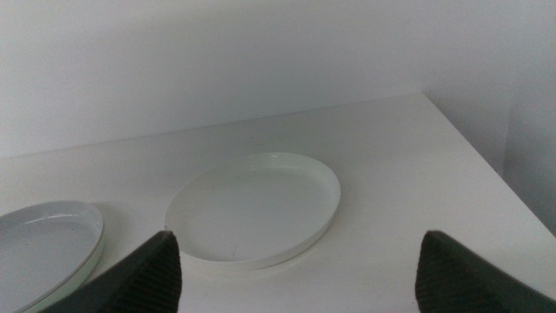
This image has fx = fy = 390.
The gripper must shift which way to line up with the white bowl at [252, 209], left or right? left
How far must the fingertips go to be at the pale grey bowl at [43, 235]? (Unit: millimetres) ~420 millimetres
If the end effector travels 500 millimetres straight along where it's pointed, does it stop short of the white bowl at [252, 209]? no
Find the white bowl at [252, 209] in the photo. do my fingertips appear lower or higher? lower
